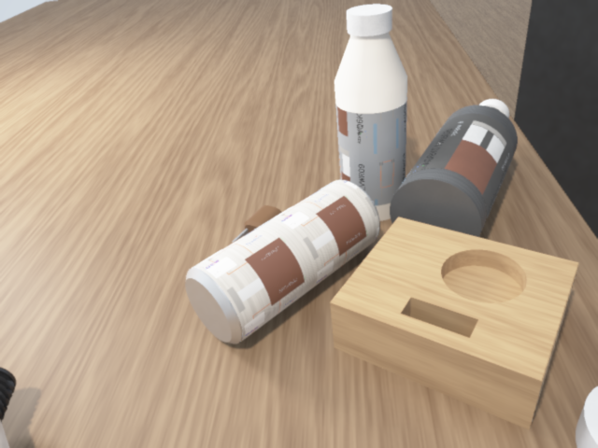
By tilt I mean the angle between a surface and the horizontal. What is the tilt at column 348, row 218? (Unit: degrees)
49
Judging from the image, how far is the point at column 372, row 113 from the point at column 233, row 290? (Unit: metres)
0.159
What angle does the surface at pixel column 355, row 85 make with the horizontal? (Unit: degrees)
67
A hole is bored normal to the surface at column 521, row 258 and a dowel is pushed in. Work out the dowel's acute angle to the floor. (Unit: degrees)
90
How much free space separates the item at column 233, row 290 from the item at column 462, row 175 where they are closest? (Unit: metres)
0.009
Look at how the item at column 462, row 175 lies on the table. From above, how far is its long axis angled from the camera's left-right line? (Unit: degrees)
61
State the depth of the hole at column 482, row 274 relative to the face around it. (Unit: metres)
0.013
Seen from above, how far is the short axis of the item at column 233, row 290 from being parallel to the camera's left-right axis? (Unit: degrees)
50
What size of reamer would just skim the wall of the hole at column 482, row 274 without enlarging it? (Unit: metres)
0.046
